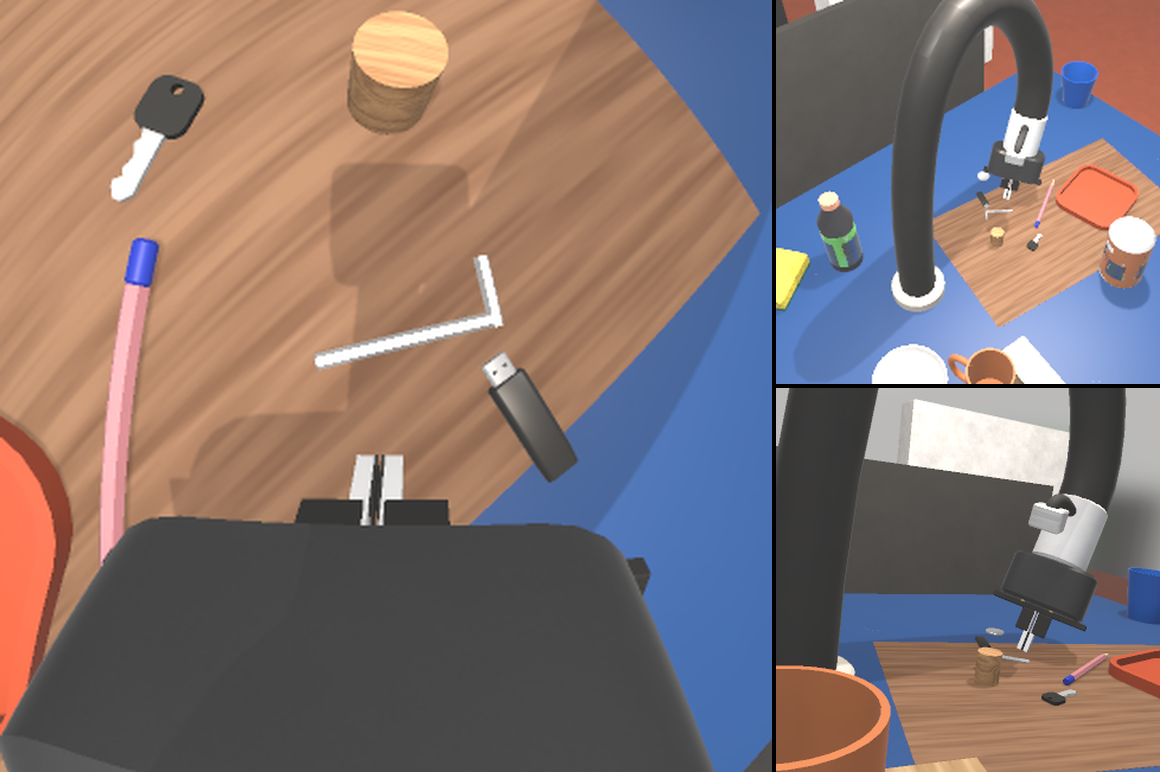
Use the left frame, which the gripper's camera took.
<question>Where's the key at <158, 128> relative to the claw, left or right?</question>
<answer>left</answer>
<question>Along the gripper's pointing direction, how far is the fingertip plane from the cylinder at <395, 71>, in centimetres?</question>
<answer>around 0.7 centimetres</answer>
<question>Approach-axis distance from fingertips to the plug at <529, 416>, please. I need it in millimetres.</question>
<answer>around 8 millimetres</answer>
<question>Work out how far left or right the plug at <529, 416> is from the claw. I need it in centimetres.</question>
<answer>4.2 centimetres to the right</answer>
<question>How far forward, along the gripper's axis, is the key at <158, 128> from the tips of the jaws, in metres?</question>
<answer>around 0.021 metres</answer>
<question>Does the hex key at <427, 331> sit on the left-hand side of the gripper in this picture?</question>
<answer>no</answer>
